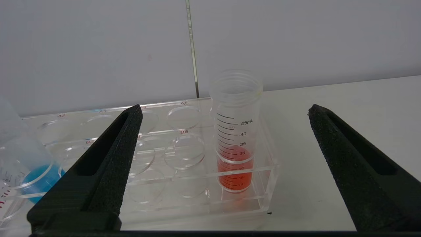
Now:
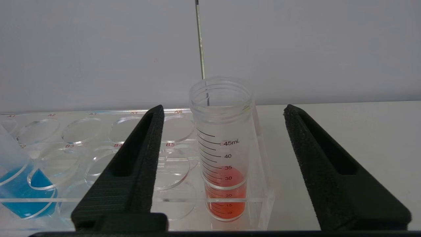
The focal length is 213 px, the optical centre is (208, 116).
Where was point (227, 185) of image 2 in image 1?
[241, 159]
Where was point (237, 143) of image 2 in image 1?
[251, 122]
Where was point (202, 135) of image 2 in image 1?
[221, 118]
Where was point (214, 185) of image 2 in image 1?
[229, 160]
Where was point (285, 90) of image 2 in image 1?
[269, 77]
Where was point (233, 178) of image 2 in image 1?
[246, 153]
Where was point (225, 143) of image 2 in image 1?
[241, 123]
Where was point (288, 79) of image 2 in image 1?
[272, 67]
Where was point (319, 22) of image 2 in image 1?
[297, 15]
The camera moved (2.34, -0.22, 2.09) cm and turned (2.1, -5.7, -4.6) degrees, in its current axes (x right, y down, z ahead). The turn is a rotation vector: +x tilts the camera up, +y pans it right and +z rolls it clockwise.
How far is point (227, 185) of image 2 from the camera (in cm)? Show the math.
In image 1: (241, 159)
Lens distortion: small
Without the rotation = (241, 159) rotated by (-2.1, 5.7, 4.6) degrees = (259, 172)
Parallax in x = 259 - 227 = 32 px
Pixels from centre = 259 - 208 = 51 px
Depth = (focal length * move right - pixels from centre * move ahead) / parallax = (213 * 2.34 - 51 * 2.09) / 32 = (498.42 - 106.59) / 32 = 391.83 / 32 = 12.2 cm
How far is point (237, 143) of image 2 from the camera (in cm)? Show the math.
In image 1: (251, 122)
Lens distortion: small
Without the rotation = (251, 122) rotated by (-2.1, 5.7, 4.6) degrees = (273, 134)
Parallax in x = 273 - 237 = 36 px
Pixels from centre = 273 - 208 = 65 px
Depth = (focal length * move right - pixels from centre * move ahead) / parallax = (213 * 2.34 - 65 * 2.09) / 36 = (498.42 - 135.85) / 36 = 362.57 / 36 = 10.1 cm
